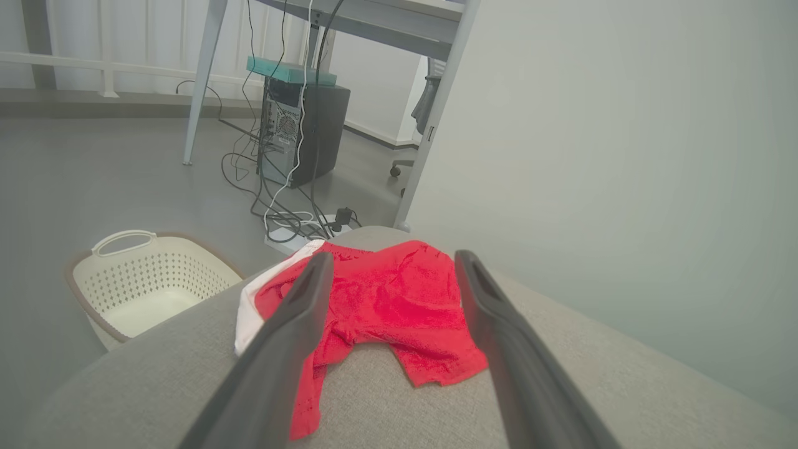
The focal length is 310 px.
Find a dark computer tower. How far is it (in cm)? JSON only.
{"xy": [306, 131], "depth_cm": 133.2}
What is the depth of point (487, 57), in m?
0.637
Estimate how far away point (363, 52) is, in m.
2.721
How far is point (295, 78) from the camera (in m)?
1.098
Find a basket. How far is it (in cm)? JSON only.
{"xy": [149, 274], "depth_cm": 66.5}
